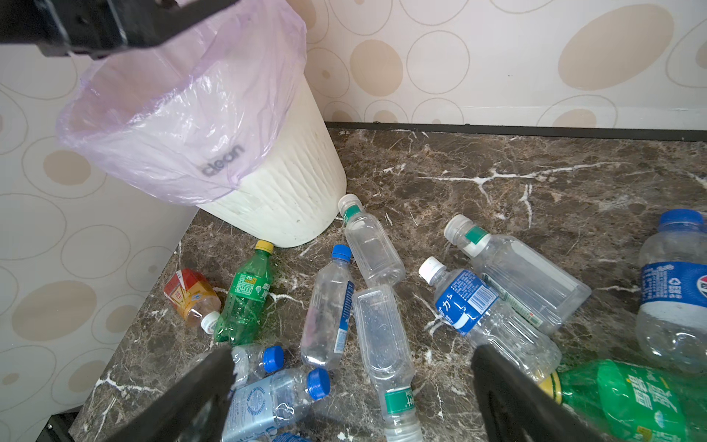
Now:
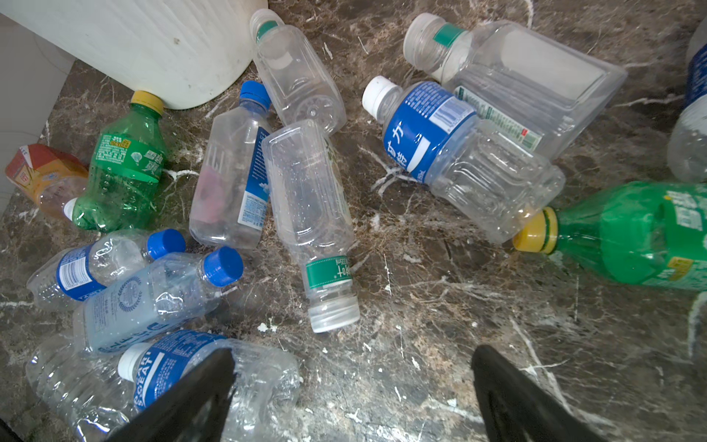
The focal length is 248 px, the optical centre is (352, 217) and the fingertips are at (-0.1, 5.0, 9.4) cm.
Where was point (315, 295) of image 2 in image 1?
[390, 419]
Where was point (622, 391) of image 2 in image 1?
out of view
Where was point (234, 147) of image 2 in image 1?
[332, 295]
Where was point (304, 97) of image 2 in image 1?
[382, 269]
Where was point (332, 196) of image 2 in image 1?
[402, 344]
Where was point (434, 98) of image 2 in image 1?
[469, 287]
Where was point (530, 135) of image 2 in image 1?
[535, 317]
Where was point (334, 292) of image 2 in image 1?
[404, 418]
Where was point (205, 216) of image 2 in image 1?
[310, 345]
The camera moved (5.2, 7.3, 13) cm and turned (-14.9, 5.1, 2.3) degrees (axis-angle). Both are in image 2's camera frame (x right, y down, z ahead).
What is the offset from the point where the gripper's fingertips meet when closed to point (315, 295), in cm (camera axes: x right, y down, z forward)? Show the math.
In image 1: (390, 419)
Lens distortion: small
Without the rotation = (390, 419) rotated by (14.9, -5.1, -2.3) degrees = (369, 327)
Disparity in x = 369 − 315 = 54 px
Pixels from centre = 369 − 352 = 17 px
Depth = (focal length × move right − pixels from centre × move ahead) ÷ disparity = (248 × 5.2 − 17 × 13) ÷ 54 = (1289.6 − 221) ÷ 54 = 1068.6 ÷ 54 = 19.8 cm
Right of the camera ≈ -3.0 cm
Down from the camera ≈ 5.9 cm
From the fingertips = (right, down, depth) − fingertips = (-3.0, 5.9, 19.8) − (-0.1, 5.0, 9.4) = (-2.9, 0.9, 10.4) cm
Would the fingertips close on that exact spot? no
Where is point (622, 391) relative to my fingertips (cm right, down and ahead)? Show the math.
In image 1: out of view, so can't triangulate
Depth by eye ≈ 16.9 cm
Right of the camera ≈ 18.5 cm
Down from the camera ≈ 11.2 cm
From the fingertips = (right, down, depth) − fingertips = (18.5, 11.2, 16.9) − (-0.1, 5.0, 9.4) = (18.6, 6.2, 7.5) cm
Would the fingertips close on that exact spot? no
